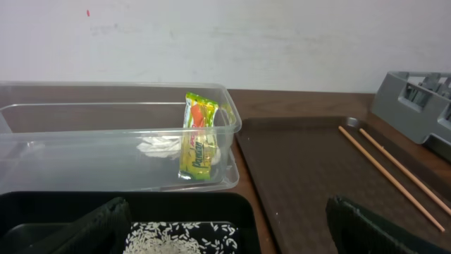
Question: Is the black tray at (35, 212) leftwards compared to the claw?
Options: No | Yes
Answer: Yes

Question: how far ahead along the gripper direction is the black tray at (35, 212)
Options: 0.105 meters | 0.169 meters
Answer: 0.105 meters

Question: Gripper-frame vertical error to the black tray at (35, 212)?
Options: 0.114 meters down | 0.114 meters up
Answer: 0.114 meters down

